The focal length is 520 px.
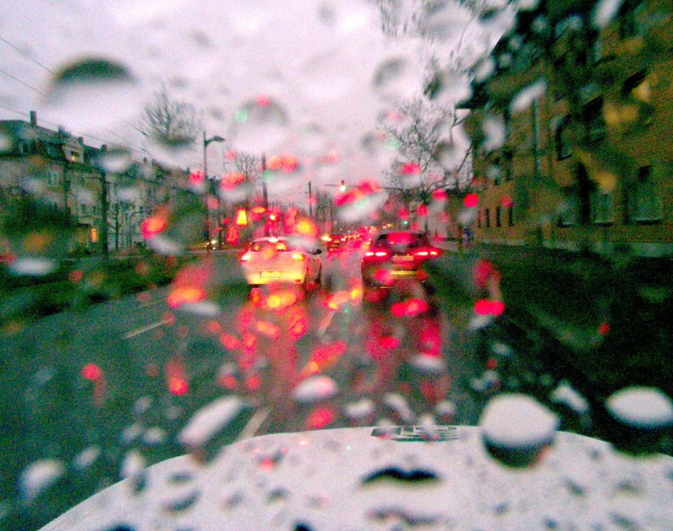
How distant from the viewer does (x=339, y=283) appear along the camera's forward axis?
11.5 metres

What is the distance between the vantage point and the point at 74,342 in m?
8.39

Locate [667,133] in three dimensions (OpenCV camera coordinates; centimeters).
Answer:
(1122, -436, 1610)

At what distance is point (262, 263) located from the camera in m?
13.3

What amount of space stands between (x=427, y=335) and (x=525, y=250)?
20.8 metres

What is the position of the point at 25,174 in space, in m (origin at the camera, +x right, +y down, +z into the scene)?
(-36.70, -11.04, 67.93)

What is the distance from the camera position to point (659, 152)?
1670 cm

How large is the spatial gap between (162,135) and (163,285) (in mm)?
7384

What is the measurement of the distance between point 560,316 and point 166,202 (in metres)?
18.0

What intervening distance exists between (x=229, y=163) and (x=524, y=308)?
29.8 metres

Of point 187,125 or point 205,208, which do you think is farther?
point 205,208

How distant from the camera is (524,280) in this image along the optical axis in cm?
1319

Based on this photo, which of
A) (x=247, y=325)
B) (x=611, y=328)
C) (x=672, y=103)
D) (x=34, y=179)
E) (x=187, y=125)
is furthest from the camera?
(x=34, y=179)

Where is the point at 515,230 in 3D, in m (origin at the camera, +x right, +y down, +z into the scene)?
(12.72, -2.41, 35.65)

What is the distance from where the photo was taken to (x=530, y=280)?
13.0 meters

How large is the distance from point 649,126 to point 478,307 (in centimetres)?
1208

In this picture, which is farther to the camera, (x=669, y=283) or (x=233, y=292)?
(x=233, y=292)

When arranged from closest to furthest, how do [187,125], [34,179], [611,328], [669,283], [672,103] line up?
[611,328] < [669,283] < [672,103] < [187,125] < [34,179]

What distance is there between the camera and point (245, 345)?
1327cm

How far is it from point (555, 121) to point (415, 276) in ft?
65.2

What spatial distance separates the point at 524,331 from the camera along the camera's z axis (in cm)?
752

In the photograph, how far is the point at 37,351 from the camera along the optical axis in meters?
7.79
